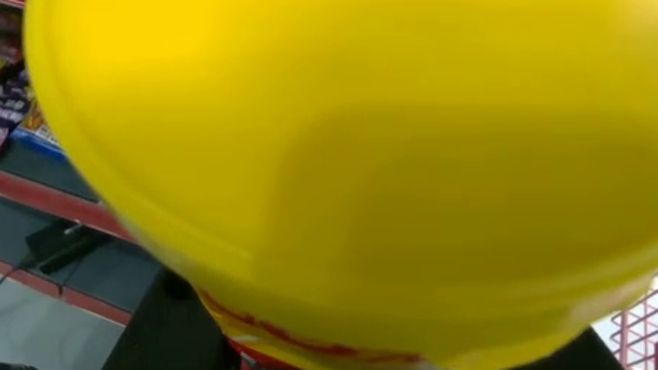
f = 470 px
which nearer the point at [20, 111] or the point at [23, 350]: The point at [20, 111].
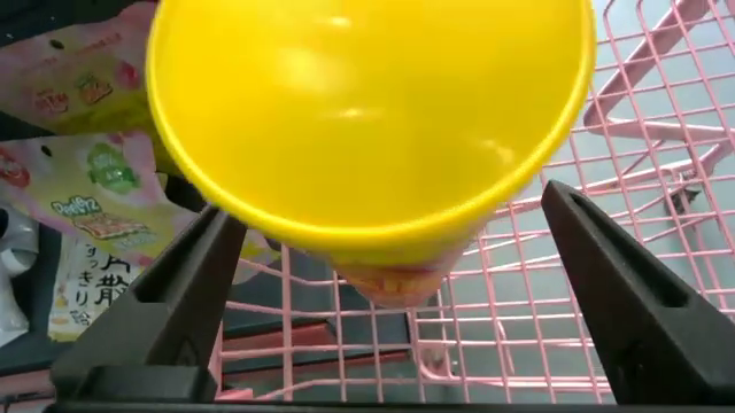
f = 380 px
which nearer the point at [83, 355] or the point at [83, 208]: The point at [83, 355].
